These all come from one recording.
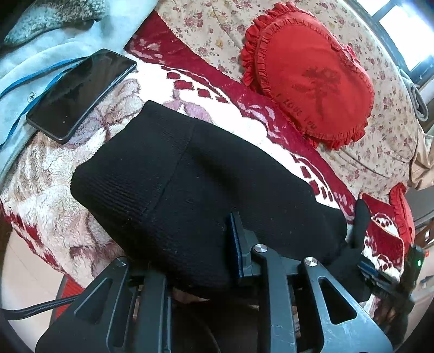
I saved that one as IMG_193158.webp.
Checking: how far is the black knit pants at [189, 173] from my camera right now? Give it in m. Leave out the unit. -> 0.117
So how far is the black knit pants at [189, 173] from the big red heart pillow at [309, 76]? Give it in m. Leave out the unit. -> 0.370
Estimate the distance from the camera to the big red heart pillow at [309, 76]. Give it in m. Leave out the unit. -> 0.288
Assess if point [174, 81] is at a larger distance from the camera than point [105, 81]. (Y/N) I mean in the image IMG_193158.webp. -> Y
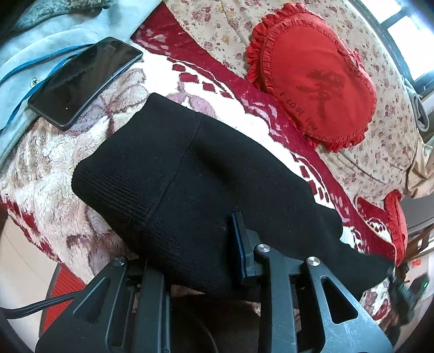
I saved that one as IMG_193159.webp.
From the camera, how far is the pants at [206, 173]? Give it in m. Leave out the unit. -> 0.120
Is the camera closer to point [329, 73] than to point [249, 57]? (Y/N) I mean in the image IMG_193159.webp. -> Y
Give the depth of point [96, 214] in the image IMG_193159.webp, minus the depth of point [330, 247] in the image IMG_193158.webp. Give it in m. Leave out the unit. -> -0.057
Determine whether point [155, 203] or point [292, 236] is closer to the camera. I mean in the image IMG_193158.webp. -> point [155, 203]
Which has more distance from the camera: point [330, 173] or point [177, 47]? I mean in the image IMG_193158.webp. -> point [330, 173]
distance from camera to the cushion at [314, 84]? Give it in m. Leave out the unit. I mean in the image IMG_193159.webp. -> 0.296
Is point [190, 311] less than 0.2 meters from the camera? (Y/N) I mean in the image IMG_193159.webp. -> Y
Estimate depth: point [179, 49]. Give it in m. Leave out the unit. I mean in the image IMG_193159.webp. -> 0.249
